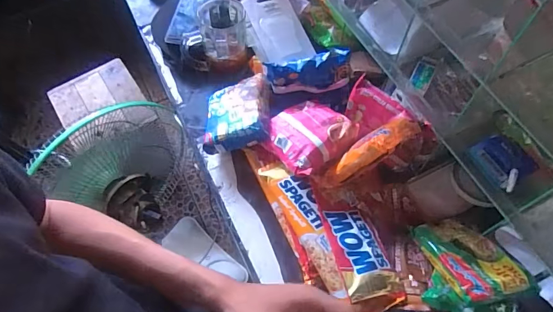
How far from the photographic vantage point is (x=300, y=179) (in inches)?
22.46

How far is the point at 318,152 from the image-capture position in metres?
0.548

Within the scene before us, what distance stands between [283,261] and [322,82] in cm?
29.2

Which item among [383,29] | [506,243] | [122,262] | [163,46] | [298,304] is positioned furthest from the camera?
[163,46]

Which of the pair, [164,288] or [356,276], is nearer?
[164,288]

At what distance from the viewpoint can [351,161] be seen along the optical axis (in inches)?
20.67

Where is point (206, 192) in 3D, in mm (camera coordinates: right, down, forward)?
(-291, 153, 1604)

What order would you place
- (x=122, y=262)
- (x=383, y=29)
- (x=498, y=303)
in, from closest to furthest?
(x=122, y=262)
(x=498, y=303)
(x=383, y=29)

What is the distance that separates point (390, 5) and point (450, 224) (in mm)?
348

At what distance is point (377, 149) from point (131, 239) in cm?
31.0

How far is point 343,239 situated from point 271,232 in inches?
4.76

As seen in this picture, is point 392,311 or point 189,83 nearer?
point 392,311

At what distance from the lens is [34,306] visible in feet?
0.779

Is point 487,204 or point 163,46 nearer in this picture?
point 487,204

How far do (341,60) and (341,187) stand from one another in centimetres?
20.9

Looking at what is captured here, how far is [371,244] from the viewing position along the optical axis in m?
0.527

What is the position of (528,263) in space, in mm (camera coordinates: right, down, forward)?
(342, 146, 524)

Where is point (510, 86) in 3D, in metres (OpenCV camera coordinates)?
(0.322, -0.096, 0.532)

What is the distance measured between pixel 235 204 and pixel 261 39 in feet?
1.016

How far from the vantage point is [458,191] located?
60.5 centimetres

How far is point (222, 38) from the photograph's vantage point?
0.683m

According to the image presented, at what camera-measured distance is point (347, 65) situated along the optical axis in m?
0.632

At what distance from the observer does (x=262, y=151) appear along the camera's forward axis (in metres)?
0.627
